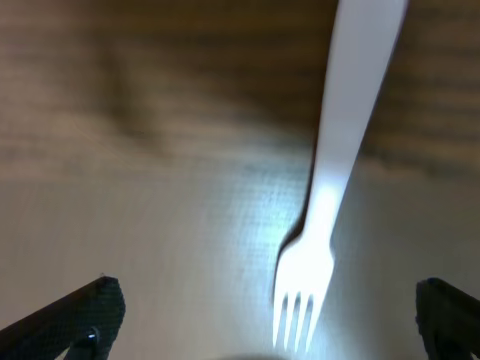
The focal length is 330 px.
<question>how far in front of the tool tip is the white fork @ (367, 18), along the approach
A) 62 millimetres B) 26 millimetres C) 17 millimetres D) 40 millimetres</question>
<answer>A</answer>
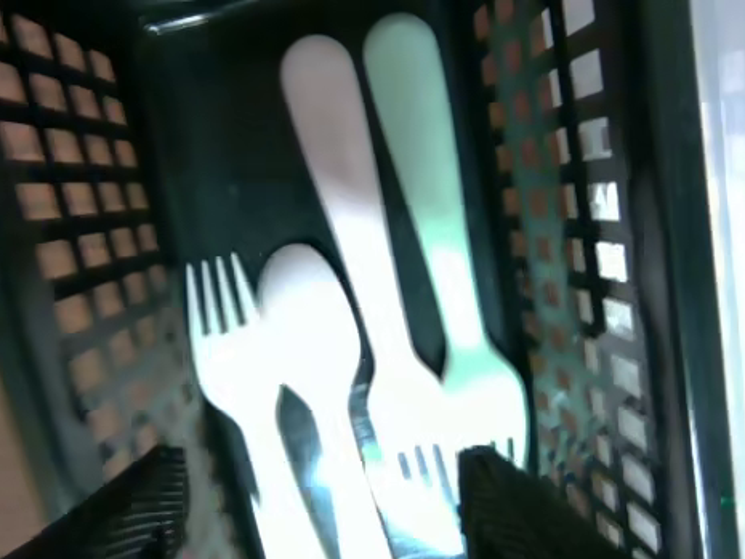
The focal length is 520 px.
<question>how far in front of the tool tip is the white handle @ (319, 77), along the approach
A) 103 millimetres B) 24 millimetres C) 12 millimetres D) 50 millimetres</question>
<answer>A</answer>
